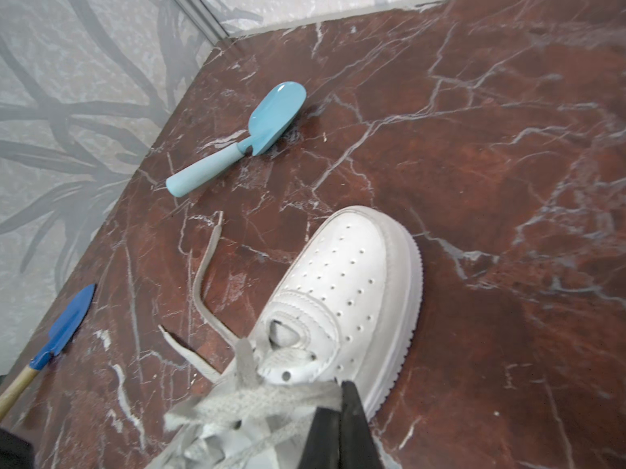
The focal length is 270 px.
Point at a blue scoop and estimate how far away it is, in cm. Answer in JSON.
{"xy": [271, 118], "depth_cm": 31.5}
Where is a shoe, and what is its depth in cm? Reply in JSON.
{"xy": [335, 323], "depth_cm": 12.8}
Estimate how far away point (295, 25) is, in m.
0.40
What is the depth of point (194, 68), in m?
0.57
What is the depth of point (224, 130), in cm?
38.7
